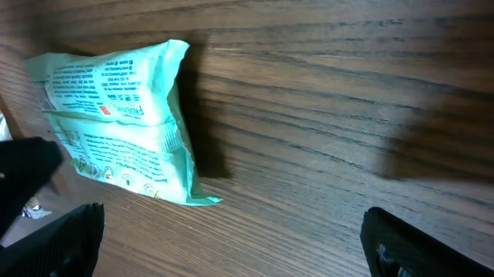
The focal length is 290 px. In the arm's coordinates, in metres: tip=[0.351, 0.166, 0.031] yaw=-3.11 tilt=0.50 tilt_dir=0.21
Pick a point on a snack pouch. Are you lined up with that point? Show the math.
Snack pouch: pixel (107, 93)
Spot straight below the gripper: (277, 156)
Error right in the image: about -0.072 m
Error up in the image: about 0.021 m
Image right, in the arm's axes = (cos(yaw), sin(yaw)) = (cos(-3.11), sin(-3.11)) = (-1.000, -0.032)
Image up, in the arm's axes = (-sin(yaw), cos(yaw)) = (0.032, -1.000)
Move = error right * image right + error up * image up = -0.072 * (-1.000, -0.032) + 0.021 * (0.032, -1.000) = (0.073, -0.019) m
Target = tip + move = (0.351, 0.166) + (0.073, -0.019) = (0.424, 0.147) m
Distance to move = sqrt(0.073^2 + (-0.019)^2) = 0.075 m
Lined up (within 0.02 m)? 0.075 >= 0.02, so no
